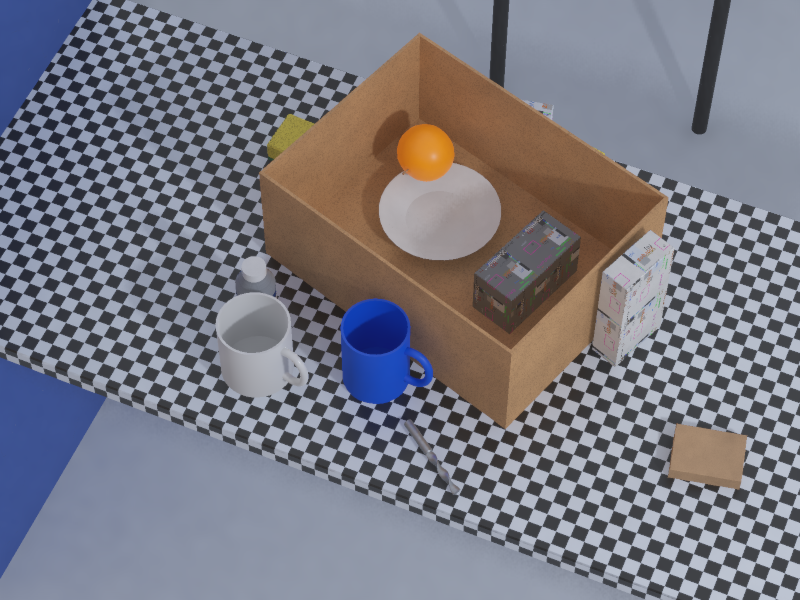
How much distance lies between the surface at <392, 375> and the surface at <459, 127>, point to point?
approx. 41 centimeters
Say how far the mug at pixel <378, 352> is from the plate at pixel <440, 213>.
approx. 23 centimeters
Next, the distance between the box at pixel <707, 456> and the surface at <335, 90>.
approx. 74 centimeters
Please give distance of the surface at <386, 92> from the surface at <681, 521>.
approx. 67 centimeters
